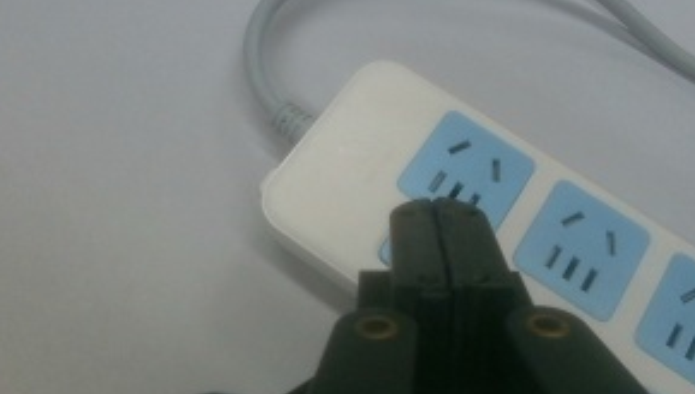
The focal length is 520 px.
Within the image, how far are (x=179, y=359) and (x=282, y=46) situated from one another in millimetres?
124

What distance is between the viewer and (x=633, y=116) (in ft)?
0.669

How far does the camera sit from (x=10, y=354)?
0.581 feet

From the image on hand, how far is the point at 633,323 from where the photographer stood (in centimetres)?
14.8

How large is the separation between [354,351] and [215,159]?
144 millimetres

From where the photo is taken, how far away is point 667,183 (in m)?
0.195

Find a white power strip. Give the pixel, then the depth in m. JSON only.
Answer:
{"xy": [359, 159], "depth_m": 0.167}

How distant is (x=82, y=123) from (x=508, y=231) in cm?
16.0

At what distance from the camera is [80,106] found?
0.676 feet

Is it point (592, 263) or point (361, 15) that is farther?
point (361, 15)

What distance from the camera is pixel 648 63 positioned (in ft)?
0.695

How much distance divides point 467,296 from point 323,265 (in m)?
0.085

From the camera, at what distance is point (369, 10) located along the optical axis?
22.0 centimetres

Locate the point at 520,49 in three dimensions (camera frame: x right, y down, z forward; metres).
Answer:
(0.073, -0.062, 0.214)

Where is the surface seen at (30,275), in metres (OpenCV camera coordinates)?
(-0.108, 0.027, 0.185)

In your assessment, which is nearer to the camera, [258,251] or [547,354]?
[547,354]

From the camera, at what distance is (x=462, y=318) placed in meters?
0.081

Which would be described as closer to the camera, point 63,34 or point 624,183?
point 624,183
